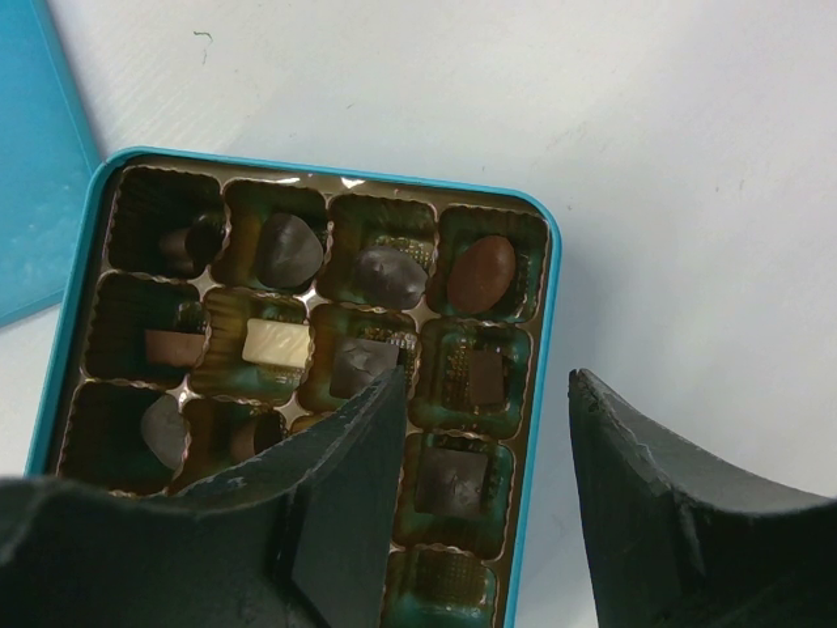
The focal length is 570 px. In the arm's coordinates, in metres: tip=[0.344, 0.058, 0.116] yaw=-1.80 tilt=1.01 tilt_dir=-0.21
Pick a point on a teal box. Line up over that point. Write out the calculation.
Teal box: pixel (181, 206)
Spot straight below the gripper: (493, 382)
Error right in the image ≈ -0.131 m
Error up in the image ≈ 0.073 m
Image right, in the arm's axes = (cos(yaw), sin(yaw)) = (cos(-1.80), sin(-1.80)) = (-0.227, -0.974)
Image up, in the arm's axes = (-sin(yaw), cos(yaw)) = (0.974, -0.227)
Move = error right · image right + error up · image up = -0.131 · (-0.227, -0.974) + 0.073 · (0.974, -0.227) = (0.101, 0.111) m
New position = tip + move = (0.344, 0.058) + (0.101, 0.111) = (0.445, 0.169) m
Distance to move = √(0.101² + 0.111²) = 0.150 m
Lined up before the move (within 0.02 m)? 0.150 ≥ 0.02, so no
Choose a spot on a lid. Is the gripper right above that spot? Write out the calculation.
Lid: pixel (18, 151)
Spot straight below the gripper: (493, 382)
Error right in the image ≈ -0.237 m
Error up in the image ≈ 0.114 m
Image right, in the arm's axes = (cos(yaw), sin(yaw)) = (cos(-1.80), sin(-1.80)) = (-0.227, -0.974)
Image up, in the arm's axes = (-sin(yaw), cos(yaw)) = (0.974, -0.227)
Move = error right · image right + error up · image up = -0.237 · (-0.227, -0.974) + 0.114 · (0.974, -0.227) = (0.165, 0.205) m
New position = tip + move = (0.344, 0.058) + (0.165, 0.205) = (0.509, 0.263) m
Distance to move = √(0.165² + 0.205²) = 0.263 m
Lined up (within 0.02 m)? 0.263 ≥ 0.02, so no
